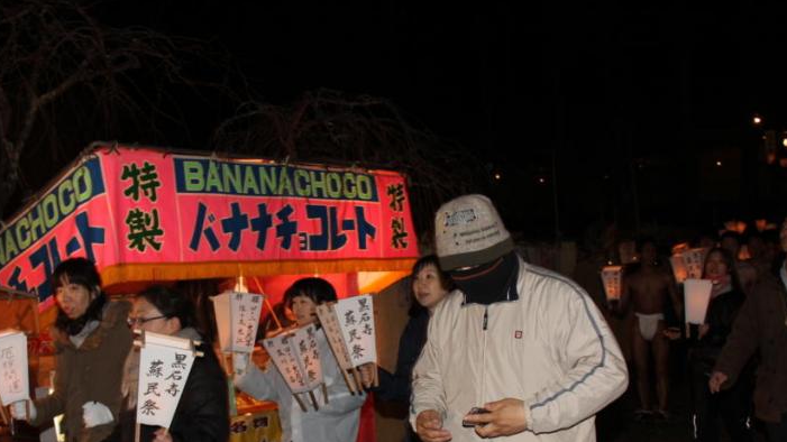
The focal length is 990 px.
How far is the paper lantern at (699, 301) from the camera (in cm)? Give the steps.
Endpoints: (697, 278), (697, 325)
Actual size ≈ 39.9 cm
Apparent size = 325 - 278 = 47 px
Depth = focal length · actual size / apparent size = 990 · 39.9 / 47 = 840.4 cm
